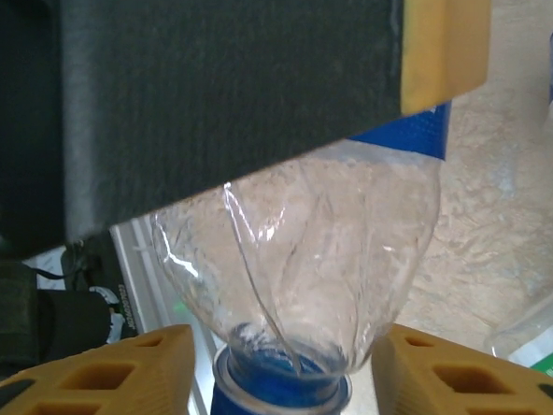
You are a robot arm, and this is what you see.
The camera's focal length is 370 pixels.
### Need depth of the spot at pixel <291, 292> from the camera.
Approximately 72 mm

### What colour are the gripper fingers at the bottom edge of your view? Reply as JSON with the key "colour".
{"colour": "yellow"}

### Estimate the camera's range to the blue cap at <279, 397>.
Approximately 75 mm

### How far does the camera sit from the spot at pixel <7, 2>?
Approximately 35 mm

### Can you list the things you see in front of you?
I see a clear plastic bottle with a blue cap and a blue label, parts of my gripper, a pale mottled surface, part of another clear plastic item with a green and white label, and some dark objects on the left.

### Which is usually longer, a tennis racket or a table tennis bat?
A tennis racket

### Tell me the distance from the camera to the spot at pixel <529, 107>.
Approximately 216 mm

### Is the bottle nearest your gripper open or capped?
Capped

